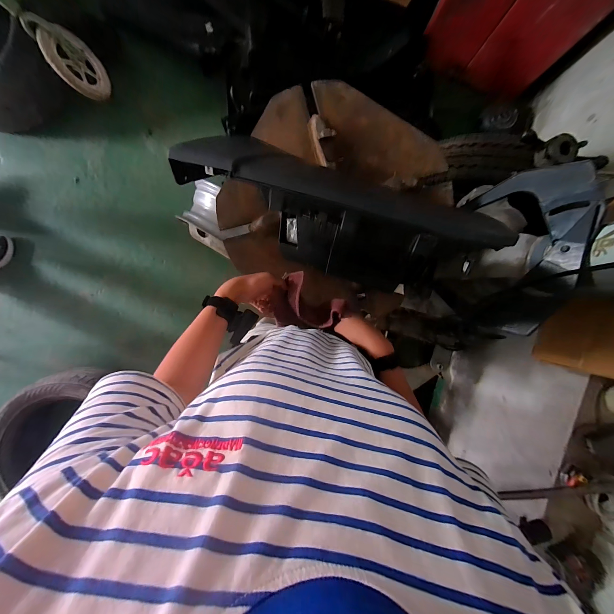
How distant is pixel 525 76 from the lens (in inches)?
47.51

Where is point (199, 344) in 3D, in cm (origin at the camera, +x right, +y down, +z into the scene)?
(-17.0, 5.9, 42.0)

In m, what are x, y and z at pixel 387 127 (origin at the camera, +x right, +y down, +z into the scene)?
(0.208, -0.465, 0.688)

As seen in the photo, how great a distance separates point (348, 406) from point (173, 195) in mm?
1426

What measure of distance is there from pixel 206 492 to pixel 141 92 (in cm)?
171.4

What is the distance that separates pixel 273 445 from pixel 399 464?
0.097 m

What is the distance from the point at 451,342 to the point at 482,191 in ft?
1.610

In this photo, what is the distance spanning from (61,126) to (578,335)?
2037mm

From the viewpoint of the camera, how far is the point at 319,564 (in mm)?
137

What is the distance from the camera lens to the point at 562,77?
121.0 centimetres

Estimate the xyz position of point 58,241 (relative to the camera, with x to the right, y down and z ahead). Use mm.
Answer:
(-1173, -307, 1257)

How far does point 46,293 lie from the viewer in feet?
4.187

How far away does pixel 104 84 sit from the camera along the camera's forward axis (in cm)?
120.2

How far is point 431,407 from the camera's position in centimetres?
137.6

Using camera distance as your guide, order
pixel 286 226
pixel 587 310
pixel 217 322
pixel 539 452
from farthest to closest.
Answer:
1. pixel 539 452
2. pixel 587 310
3. pixel 286 226
4. pixel 217 322

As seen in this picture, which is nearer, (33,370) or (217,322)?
(217,322)

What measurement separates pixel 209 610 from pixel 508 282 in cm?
88.5

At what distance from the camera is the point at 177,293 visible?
131.7 centimetres

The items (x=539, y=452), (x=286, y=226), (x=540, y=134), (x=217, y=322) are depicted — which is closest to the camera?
(x=217, y=322)

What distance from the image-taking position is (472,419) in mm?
1104

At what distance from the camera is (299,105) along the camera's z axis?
0.668 m

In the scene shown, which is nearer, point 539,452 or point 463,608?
point 463,608
